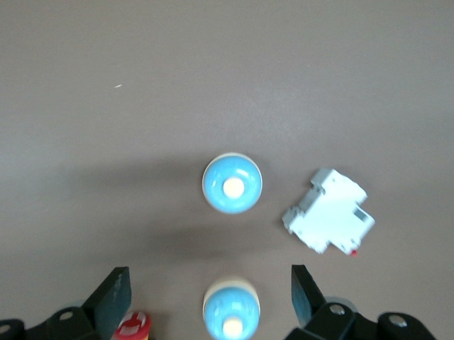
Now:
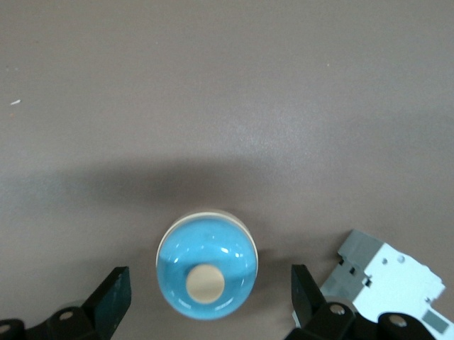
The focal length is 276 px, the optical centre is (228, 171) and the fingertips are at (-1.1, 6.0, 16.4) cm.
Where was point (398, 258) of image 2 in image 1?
[341, 178]
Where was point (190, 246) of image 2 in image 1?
[224, 169]
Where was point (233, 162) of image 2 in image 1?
[247, 125]
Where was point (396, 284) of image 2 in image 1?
[339, 193]
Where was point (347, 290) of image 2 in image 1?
[313, 198]
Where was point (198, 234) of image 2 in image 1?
[228, 163]
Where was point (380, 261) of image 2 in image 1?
[331, 180]
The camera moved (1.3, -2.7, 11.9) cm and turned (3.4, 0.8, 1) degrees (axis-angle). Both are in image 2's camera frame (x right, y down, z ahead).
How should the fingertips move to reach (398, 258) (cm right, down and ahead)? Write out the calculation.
Match in image 1: (341, 178)
Lens distortion: small
Corrected for the turn = (341, 178) rotated by (-3.4, -0.8, -1) degrees = (337, 192)
Parallax in y = 192 - 258 = -66 px
Pixels from centre = 192 - 171 = 21 px
Depth = (focal length * move down - pixels from centre * move ahead) / parallax = (276 * (-2.7) - 21 * 11.9) / (-66) = (-745.2 - 249.9) / (-66) = -995.1 / (-66) = 15.1 cm
Right of the camera ~ 9.4 cm
Down from the camera ~ 4.9 cm
Offset = (right, down, depth) - fingertips = (9.4, 4.9, 15.1) - (-1.1, 6.0, 16.4) = (10.5, -1.1, -1.3) cm
Would the fingertips close on that exact spot? no
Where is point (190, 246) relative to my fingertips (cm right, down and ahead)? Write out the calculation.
Match in image 1: (224, 169)
Lens distortion: small
Corrected for the turn = (224, 169) rotated by (-3.4, -0.8, -1) degrees = (220, 185)
Parallax in y = 185 - 246 = -61 px
Pixels from centre = 185 - 171 = 14 px
Depth = (focal length * move down - pixels from centre * move ahead) / parallax = (276 * (-2.7) - 14 * 11.9) / (-61) = (-745.2 - 166.6) / (-61) = -911.8 / (-61) = 14.9 cm
Right of the camera = (x - centre x) * depth / focal length = (190 - 228) * 14.9 / 276 = -2.1 cm
Down from the camera = (y - centre y) * depth / focal length = (246 - 171) * 14.9 / 276 = 4.0 cm
Offset = (right, down, depth) - fingertips = (-2.1, 4.0, 14.9) - (-1.1, 6.0, 16.4) = (-1.0, -2.0, -1.5) cm
Would the fingertips close on that exact spot? no
